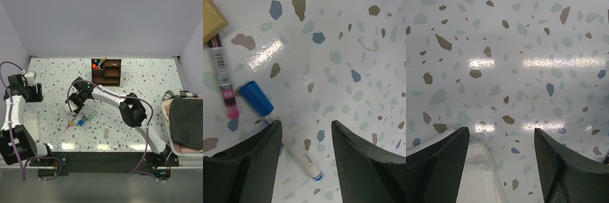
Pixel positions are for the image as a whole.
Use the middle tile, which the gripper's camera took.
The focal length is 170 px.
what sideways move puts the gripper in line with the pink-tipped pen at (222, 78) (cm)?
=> 7 centimetres to the left, more or less.
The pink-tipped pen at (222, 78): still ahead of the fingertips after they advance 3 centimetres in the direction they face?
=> no
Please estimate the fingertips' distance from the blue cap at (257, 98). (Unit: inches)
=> The blue cap at (257, 98) is 2 inches away.
